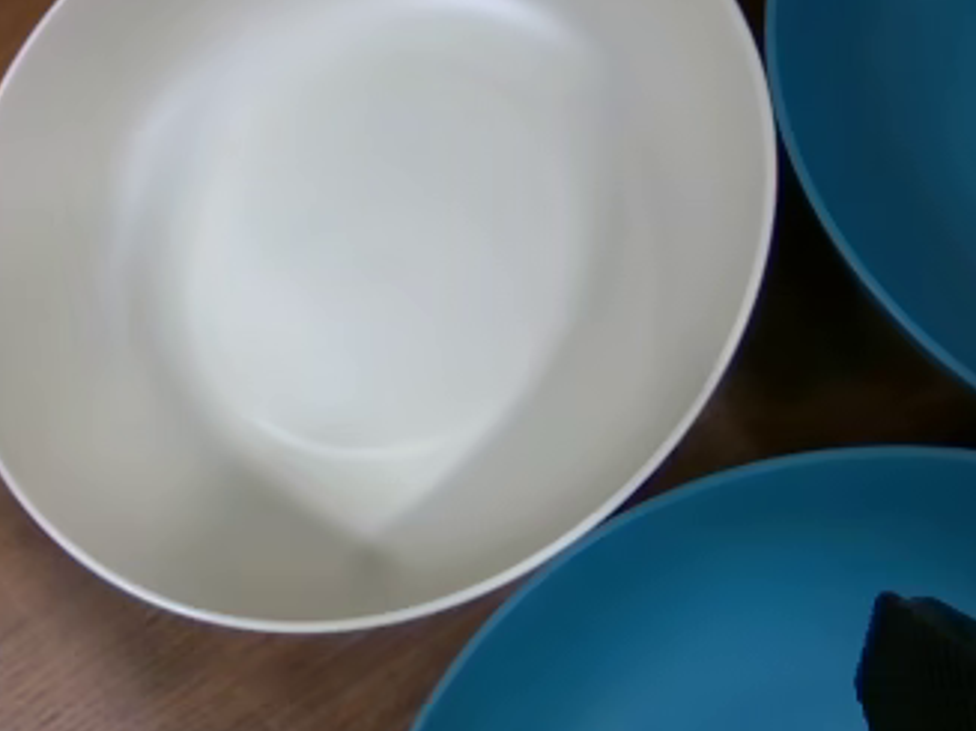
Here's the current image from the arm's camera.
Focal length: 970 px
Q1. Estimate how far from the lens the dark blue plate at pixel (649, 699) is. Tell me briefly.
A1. Maybe 20.6 cm.

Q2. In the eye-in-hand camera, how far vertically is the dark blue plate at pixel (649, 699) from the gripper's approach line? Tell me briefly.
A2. Roughly 9.5 cm down.

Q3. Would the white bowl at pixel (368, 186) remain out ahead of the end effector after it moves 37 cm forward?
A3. no

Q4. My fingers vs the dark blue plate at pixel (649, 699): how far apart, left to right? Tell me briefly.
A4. I'd say 4.8 cm right.

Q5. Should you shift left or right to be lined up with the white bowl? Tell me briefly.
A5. left

